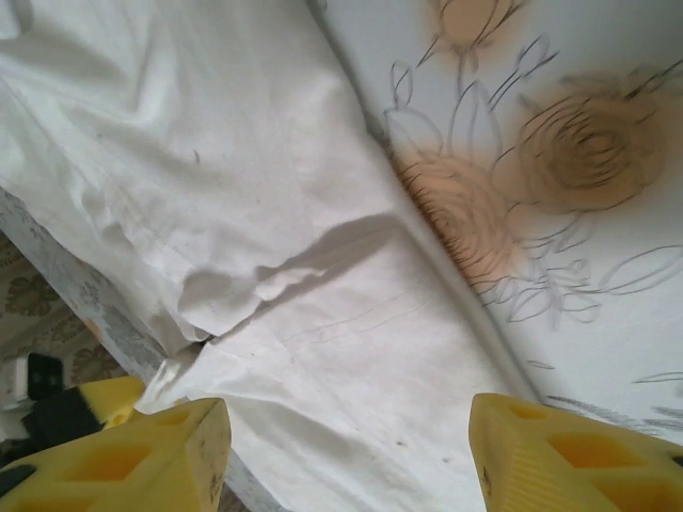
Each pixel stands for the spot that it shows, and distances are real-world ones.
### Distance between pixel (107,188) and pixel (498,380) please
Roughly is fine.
about 24 centimetres

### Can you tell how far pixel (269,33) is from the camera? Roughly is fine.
about 12 centimetres

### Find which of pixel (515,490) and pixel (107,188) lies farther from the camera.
pixel (107,188)

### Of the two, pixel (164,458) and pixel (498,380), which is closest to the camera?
pixel (164,458)

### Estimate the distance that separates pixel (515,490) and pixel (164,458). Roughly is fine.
about 6 centimetres

